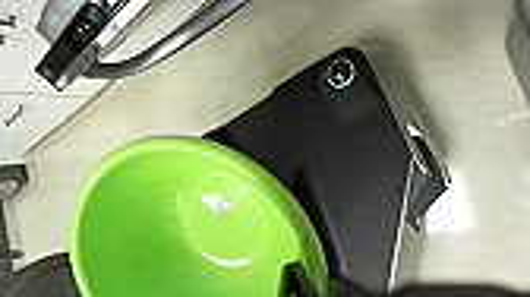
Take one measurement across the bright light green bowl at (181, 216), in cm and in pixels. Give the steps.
Physical size: about 12.6 cm
Edges: (70, 216), (307, 216)
Apparent size = 307 - 70 = 237 px
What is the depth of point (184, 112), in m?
1.219
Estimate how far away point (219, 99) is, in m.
1.100
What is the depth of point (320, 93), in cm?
57.0
